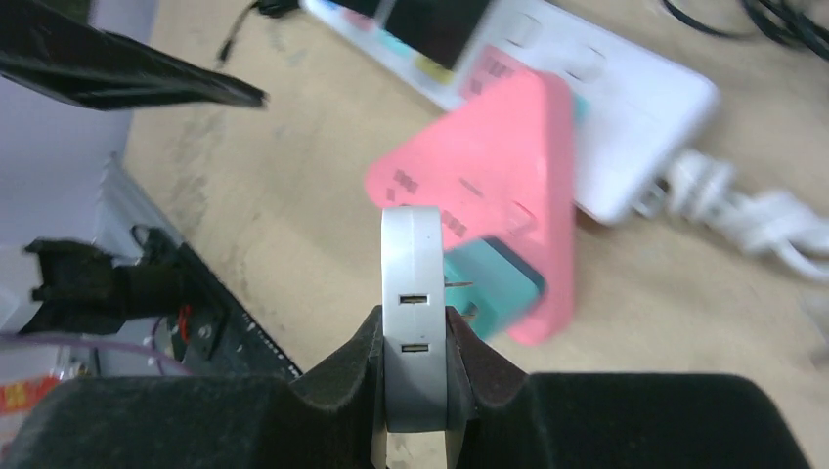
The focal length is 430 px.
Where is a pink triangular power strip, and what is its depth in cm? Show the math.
Location: (485, 165)
Endpoints: (449, 113), (573, 296)
Apparent size = √((573 - 449)² + (296 - 113)²) = 221 px
Physical size ≈ 11.3 cm
Distance = focal length · physical size / apparent size = 430 · 11.3 / 221 = 22.0 cm
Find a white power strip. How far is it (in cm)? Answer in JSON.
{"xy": [651, 100], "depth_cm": 19.6}
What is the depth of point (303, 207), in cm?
38.7
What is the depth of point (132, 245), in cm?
58.7
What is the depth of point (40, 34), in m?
0.139
